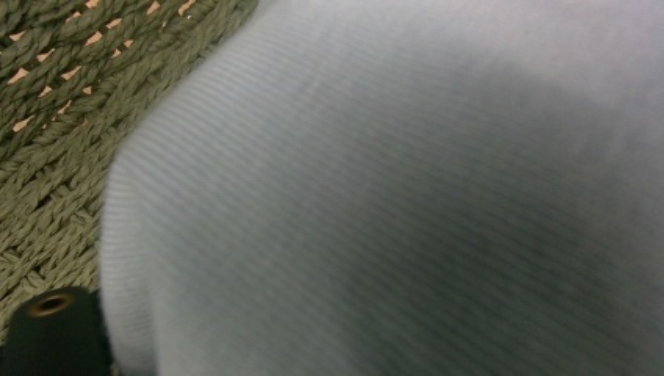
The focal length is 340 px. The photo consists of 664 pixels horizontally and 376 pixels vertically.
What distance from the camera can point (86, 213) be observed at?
112mm

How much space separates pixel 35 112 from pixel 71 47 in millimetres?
26

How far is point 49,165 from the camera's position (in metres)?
0.12

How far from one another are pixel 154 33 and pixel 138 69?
14 mm

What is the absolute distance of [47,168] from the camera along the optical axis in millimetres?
117

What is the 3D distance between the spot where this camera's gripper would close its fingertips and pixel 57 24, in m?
0.10

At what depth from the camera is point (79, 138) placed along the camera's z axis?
0.388 ft

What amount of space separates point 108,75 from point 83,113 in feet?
0.05

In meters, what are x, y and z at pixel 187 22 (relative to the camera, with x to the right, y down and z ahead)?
(-0.054, -0.062, 0.127)

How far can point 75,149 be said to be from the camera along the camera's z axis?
0.12m

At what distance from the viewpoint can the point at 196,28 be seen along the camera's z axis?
0.13 meters

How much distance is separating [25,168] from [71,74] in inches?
1.44

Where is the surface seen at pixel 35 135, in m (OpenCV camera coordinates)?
(-0.102, -0.018, 0.116)

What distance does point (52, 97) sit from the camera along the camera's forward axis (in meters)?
0.11

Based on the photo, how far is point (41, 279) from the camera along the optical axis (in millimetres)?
108

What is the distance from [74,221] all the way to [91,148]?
2.6 centimetres

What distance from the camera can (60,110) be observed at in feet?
0.39

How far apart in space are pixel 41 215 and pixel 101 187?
2.1 centimetres

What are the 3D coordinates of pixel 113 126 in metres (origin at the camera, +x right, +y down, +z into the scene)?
(-0.077, -0.022, 0.120)
